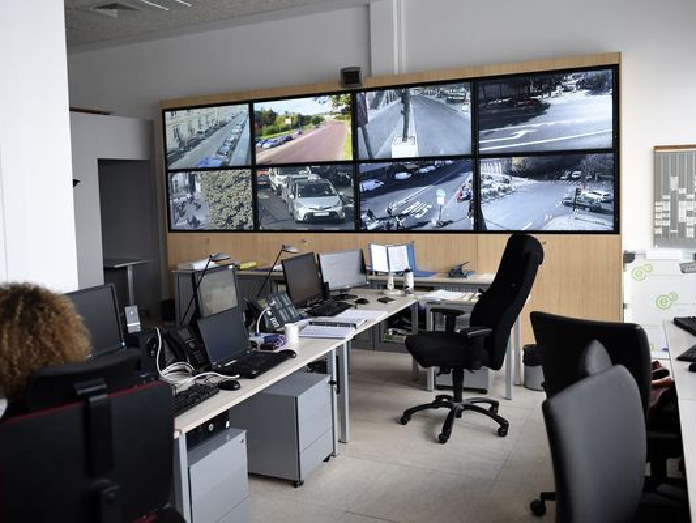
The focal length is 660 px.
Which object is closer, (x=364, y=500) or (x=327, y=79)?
(x=364, y=500)

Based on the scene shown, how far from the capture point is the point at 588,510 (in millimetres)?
1544

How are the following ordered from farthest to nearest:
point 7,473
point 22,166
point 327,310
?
point 327,310
point 22,166
point 7,473

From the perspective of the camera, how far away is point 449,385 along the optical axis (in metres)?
4.98

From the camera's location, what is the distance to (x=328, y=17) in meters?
6.83

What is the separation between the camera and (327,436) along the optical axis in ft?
12.0

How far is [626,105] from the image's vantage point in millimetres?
5719

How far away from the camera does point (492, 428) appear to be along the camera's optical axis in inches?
164

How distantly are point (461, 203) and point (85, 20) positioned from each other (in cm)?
440

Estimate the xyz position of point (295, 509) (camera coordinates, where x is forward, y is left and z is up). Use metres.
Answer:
(3.19, 0.25, -1.19)

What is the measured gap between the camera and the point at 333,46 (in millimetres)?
6825

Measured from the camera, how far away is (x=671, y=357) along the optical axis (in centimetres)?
302

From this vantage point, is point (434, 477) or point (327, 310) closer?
point (434, 477)

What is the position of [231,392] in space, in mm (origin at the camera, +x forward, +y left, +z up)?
(2792, 488, -551)

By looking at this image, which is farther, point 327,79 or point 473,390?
point 327,79

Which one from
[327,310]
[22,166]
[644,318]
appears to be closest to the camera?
[22,166]

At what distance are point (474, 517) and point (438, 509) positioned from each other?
0.58 feet

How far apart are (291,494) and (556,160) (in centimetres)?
384

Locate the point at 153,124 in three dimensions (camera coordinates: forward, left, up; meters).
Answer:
(7.90, 2.31, 1.62)

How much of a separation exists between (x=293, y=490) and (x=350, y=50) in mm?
4742

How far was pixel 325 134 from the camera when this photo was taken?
6728 mm

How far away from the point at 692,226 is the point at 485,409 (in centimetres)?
277

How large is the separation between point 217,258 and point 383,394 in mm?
1776
